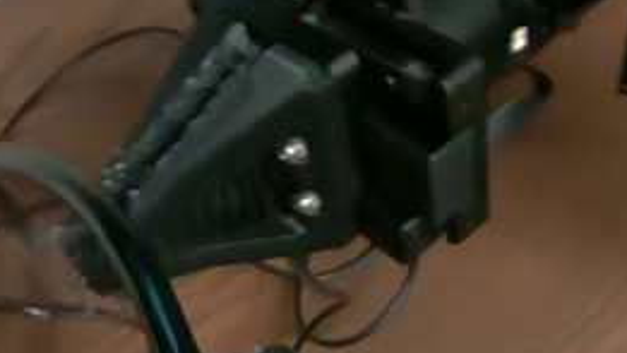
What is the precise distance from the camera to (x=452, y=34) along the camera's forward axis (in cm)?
21.9

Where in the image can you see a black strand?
(166,342)

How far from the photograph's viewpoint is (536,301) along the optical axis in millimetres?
534

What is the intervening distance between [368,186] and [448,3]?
2.20 inches

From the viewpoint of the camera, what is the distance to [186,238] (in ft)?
0.690

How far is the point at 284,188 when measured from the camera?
21.6 cm

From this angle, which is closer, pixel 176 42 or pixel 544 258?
pixel 544 258

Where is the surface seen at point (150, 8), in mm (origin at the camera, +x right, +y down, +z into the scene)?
(-138, -141, 637)

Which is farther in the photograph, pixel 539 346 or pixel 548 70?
pixel 548 70

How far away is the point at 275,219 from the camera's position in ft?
0.733

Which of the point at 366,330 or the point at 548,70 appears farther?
the point at 548,70

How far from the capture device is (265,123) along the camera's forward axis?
0.647ft

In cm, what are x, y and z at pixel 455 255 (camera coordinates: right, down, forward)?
(9.3, 5.2, 54.6)

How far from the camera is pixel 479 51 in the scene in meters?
0.224

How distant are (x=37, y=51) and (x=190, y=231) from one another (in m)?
0.447

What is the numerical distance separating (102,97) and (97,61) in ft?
0.123

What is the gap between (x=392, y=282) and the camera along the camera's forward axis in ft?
1.734

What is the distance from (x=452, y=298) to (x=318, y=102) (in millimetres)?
354
